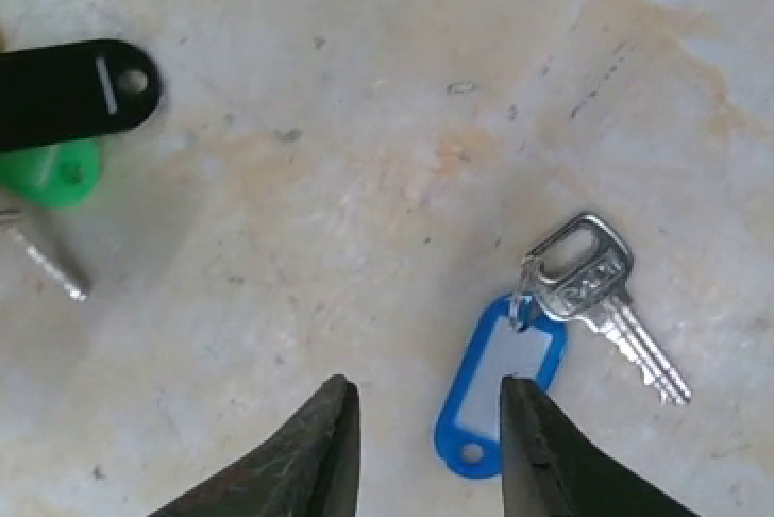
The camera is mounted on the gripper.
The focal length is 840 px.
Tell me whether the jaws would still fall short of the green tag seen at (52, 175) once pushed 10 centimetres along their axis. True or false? False.
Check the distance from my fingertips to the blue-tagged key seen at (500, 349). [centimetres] 5.6 centimetres.
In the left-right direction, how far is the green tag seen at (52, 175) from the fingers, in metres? That's 0.094 metres left.
